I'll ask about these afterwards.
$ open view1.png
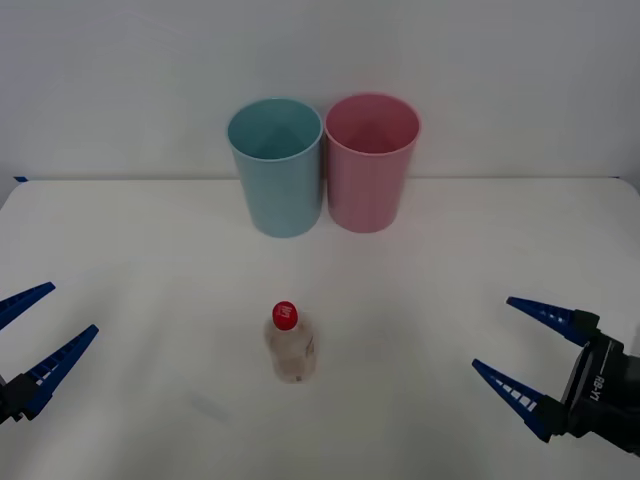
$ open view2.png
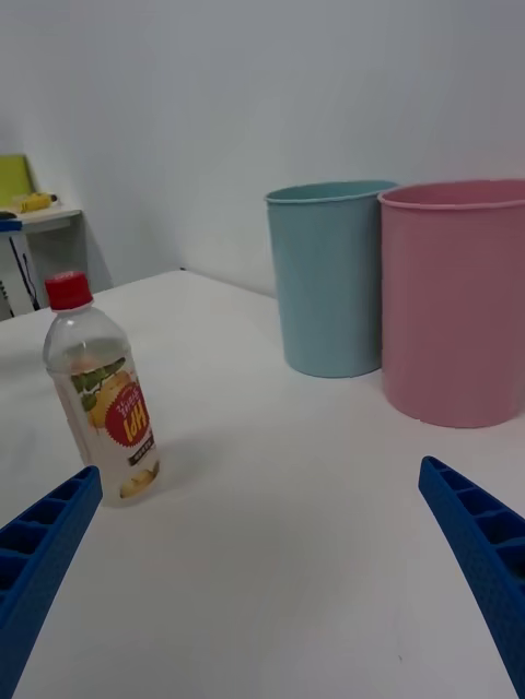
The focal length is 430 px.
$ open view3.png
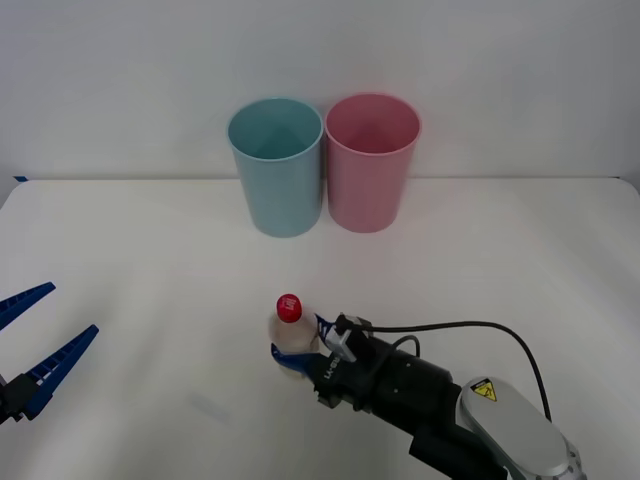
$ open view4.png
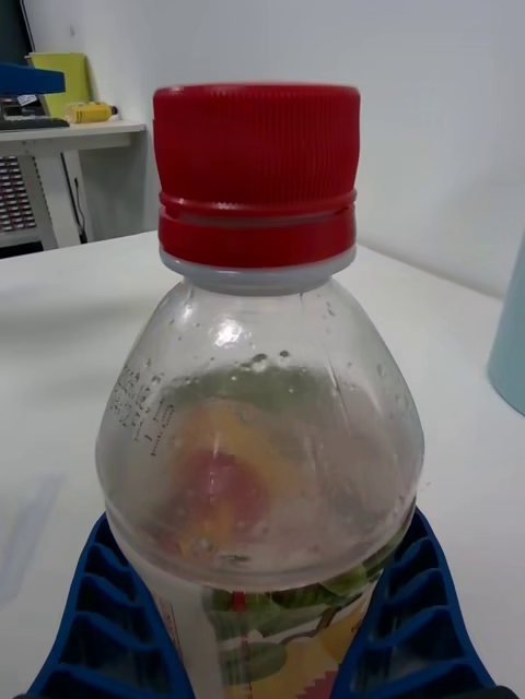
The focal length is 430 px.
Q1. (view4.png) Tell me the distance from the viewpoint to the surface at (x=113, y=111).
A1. Around 152.6cm.

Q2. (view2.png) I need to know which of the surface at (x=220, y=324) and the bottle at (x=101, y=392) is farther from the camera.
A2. The surface at (x=220, y=324).

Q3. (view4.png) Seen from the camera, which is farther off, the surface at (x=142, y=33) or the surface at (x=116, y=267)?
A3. The surface at (x=142, y=33).

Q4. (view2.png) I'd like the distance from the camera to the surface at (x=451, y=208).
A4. Around 34.8cm.

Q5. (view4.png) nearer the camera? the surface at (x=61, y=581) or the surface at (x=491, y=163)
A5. The surface at (x=61, y=581).

